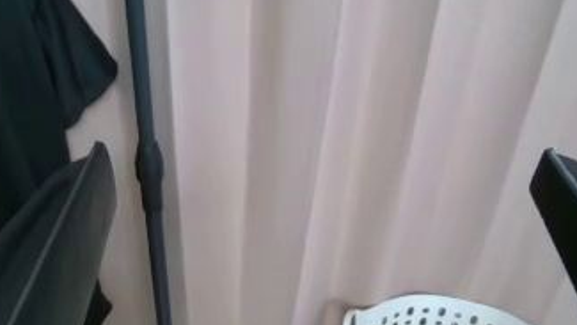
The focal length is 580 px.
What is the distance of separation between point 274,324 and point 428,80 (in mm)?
627

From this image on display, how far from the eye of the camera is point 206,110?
91.9cm

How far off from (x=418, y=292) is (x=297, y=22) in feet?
2.24

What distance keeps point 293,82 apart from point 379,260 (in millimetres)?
443

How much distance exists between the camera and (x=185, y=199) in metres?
1.02

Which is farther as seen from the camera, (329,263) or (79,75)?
(329,263)

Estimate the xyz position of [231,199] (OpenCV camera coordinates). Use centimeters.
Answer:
(-10.4, 6.9, 103.5)

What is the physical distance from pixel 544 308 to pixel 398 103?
0.69m

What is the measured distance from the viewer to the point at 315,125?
0.92 metres

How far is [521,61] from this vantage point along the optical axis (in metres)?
0.90

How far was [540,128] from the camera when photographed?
0.98m

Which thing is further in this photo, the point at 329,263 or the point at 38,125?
the point at 329,263

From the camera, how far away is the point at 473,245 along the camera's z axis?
1145mm

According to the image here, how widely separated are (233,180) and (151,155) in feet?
1.12

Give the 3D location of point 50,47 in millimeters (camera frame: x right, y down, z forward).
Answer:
(-326, -157, 787)

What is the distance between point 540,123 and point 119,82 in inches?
27.15

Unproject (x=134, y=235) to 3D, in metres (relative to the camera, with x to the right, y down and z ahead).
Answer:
(-0.285, 0.135, 1.044)

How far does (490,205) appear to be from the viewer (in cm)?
107.9

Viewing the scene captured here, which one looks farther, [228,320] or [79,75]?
[228,320]

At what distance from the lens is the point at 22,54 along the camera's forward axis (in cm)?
72.5

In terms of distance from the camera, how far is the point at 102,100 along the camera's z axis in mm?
877
